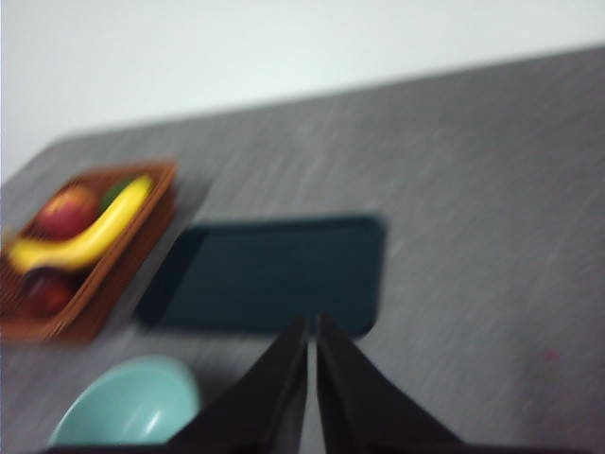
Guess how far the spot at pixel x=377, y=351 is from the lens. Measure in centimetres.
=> 36.1
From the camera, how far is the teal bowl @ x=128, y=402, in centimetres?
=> 35.3
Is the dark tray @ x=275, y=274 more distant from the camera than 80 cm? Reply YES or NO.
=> NO
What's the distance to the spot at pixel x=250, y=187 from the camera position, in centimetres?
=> 59.8
